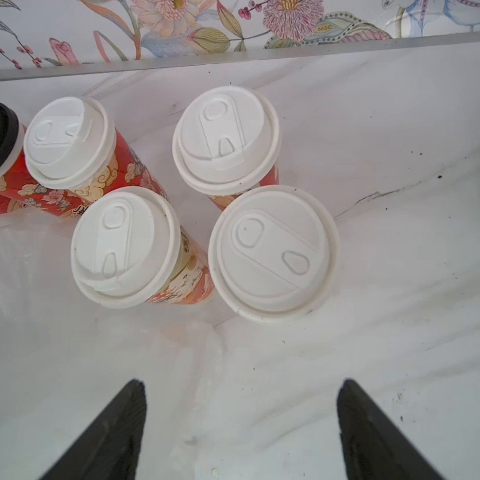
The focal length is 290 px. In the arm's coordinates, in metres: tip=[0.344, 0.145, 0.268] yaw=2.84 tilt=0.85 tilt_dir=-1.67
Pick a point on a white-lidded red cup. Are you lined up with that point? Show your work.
White-lidded red cup: at (227, 134)
Where the gripper would land if it went straight down: (291, 367)
Offset right in the picture: about -0.027 m
Offset up in the picture: about 0.155 m
Picture right, in the arm's axes = (cos(yaw), sin(yaw)) = (cos(2.84), sin(2.84)) = (-0.955, 0.297)
Picture up, in the arm's axes = (-sin(yaw), cos(yaw)) = (-0.297, -0.955)
Move = offset right * picture right + offset up * picture up = -0.027 * (-0.955, 0.297) + 0.155 * (-0.297, -0.955) = (-0.020, -0.156) m
New position = tip + move = (0.344, 0.145) + (-0.020, -0.156) = (0.324, -0.011) m
Distance to move = sqrt((-0.020)^2 + (-0.156)^2) = 0.157 m
Lined up (within 0.02 m)? 0.157 >= 0.02, so no
